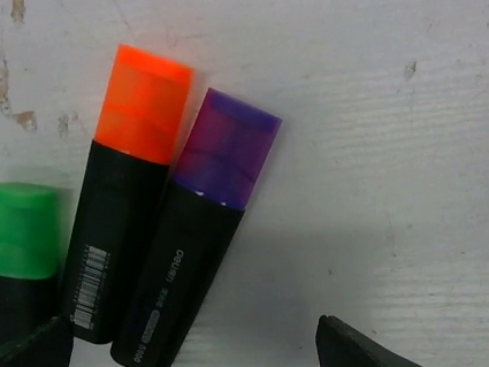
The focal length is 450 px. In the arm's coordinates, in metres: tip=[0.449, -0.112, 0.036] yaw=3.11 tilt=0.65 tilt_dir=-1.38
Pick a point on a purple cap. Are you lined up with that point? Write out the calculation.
Purple cap: at (227, 147)
Where the gripper would land if it went straight down: (212, 302)
Gap right in the picture ≈ 0.007 m
Gap up in the picture ≈ 0.056 m
Picture right, in the arm's axes = (cos(yaw), sin(yaw)) = (cos(3.11), sin(3.11)) = (-1.000, 0.032)
Picture up, in the arm's axes = (-sin(yaw), cos(yaw)) = (-0.032, -1.000)
Move = gap right × picture right + gap up × picture up = 0.007 × (-1.000, 0.032) + 0.056 × (-0.032, -1.000) = (-0.009, -0.056) m
New position = tip + move = (0.449, -0.112) + (-0.009, -0.056) = (0.440, -0.168) m
Length of the move = √((-0.009)² + (-0.056)²) = 0.057 m
Lined up (within 0.02 m)? 0.057 ≥ 0.02, so no
